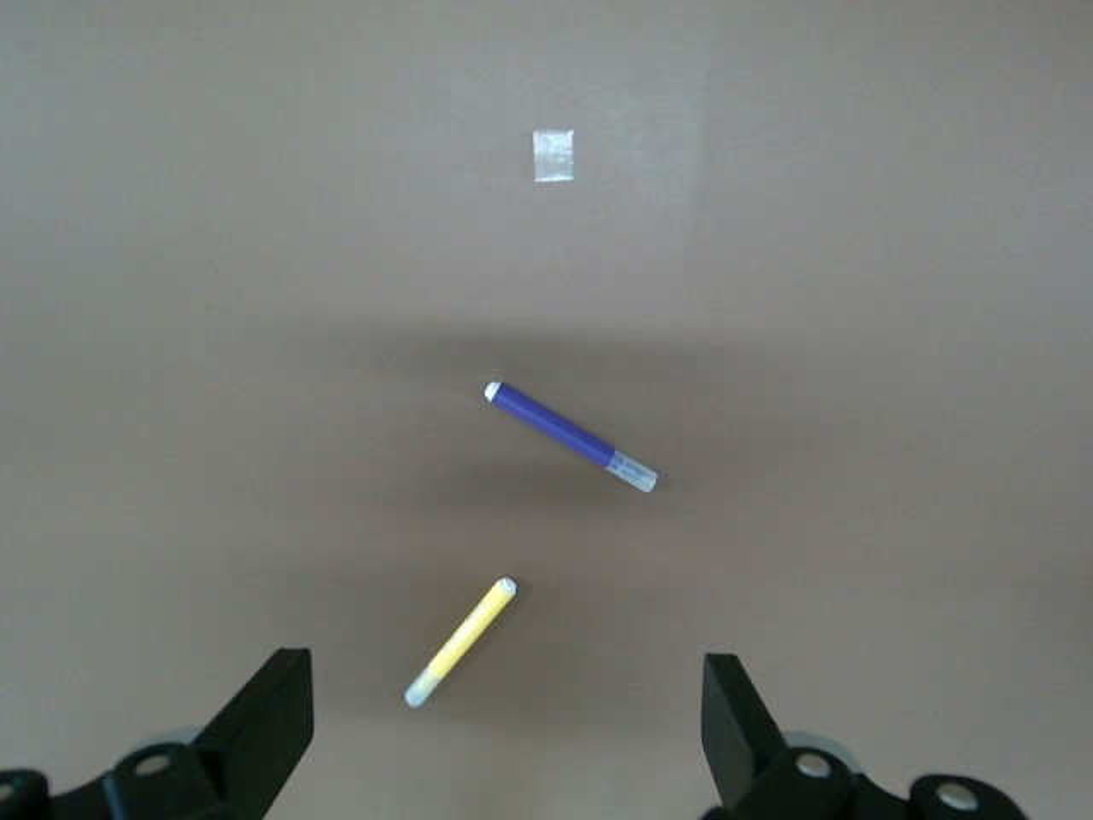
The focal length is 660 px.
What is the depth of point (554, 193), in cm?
41.5
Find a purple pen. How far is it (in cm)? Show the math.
Location: (506, 397)
Opposite edges: (487, 386), (655, 484)
Size in the image = sqrt((655 - 487)**2 + (484 - 386)**2) = 194 px
Actual size ~ 13.4 cm
Depth = focal length * actual size / size in the image = 660 * 13.4 / 194 = 45.6 cm
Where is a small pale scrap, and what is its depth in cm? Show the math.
Location: (552, 146)
Opposite edges: (553, 130), (553, 181)
Size in the image = 181 - 130 = 51 px
Actual size ~ 3.0 cm
Depth = focal length * actual size / size in the image = 660 * 3.0 / 51 = 38.8 cm
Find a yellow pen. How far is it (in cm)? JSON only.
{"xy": [502, 590], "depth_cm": 48.5}
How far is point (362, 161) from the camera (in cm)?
41.3
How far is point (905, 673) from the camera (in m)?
0.503
